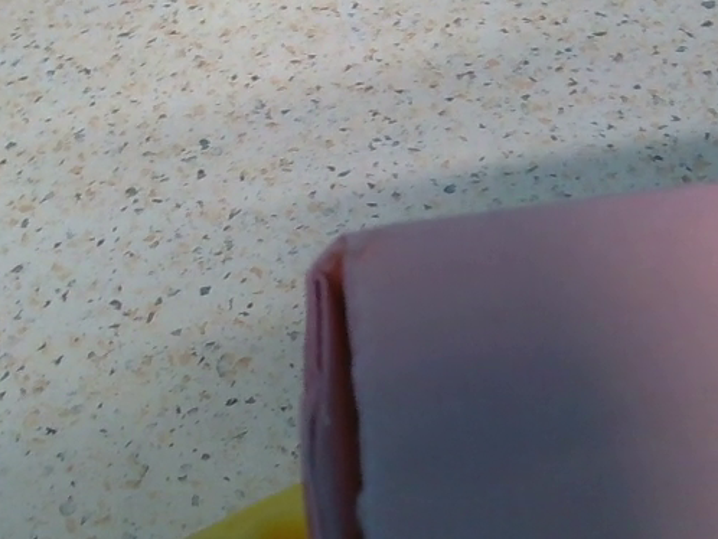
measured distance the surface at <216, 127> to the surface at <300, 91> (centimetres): 2.9
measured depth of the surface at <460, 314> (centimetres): 3.7
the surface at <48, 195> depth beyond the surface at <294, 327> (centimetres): 3.4
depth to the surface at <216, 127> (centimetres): 18.5
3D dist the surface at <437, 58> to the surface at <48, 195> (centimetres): 13.2
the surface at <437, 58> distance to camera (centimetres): 18.4
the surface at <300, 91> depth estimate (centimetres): 18.7
